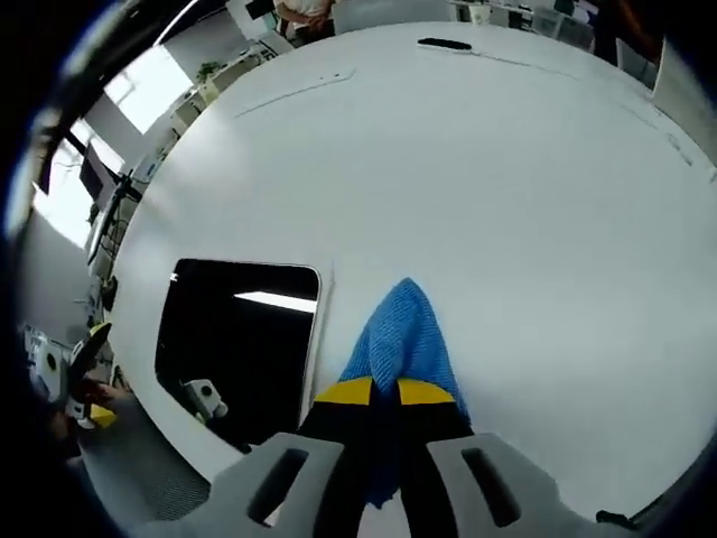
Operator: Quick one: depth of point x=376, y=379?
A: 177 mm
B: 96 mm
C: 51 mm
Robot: B
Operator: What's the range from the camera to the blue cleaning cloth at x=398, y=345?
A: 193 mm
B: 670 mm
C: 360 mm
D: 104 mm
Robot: D
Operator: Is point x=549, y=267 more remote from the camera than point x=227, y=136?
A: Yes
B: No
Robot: B
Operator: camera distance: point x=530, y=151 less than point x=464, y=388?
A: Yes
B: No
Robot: B
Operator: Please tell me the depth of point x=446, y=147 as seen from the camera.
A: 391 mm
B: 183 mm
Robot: B
